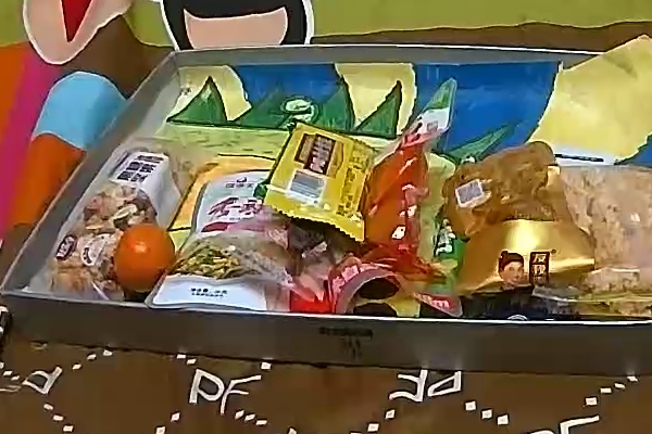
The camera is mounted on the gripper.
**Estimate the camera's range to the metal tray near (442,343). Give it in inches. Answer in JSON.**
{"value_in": 13.6}

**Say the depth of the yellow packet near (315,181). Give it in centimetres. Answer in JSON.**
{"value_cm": 40.9}

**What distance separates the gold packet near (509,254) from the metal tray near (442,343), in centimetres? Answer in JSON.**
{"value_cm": 5.0}

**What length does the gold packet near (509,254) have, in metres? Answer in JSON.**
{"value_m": 0.061}

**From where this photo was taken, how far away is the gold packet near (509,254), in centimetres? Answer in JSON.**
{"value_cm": 35.7}

